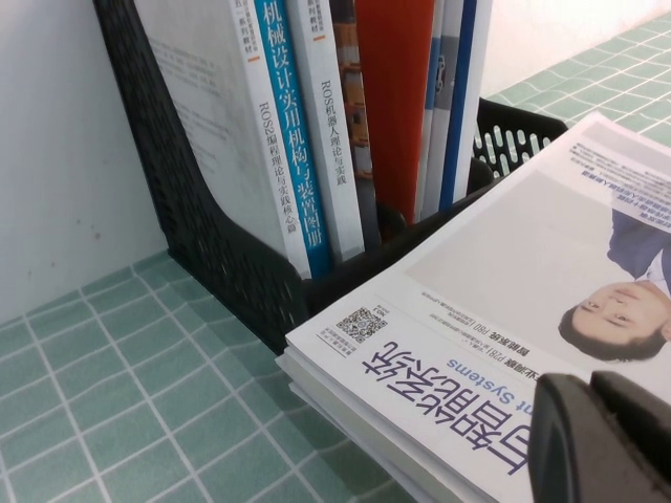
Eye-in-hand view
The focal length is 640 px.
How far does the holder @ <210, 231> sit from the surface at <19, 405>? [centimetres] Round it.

19

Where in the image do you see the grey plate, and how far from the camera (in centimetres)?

Not found.

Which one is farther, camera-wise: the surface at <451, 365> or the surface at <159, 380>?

surface at <159, 380>

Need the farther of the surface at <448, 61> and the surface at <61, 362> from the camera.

surface at <61, 362>

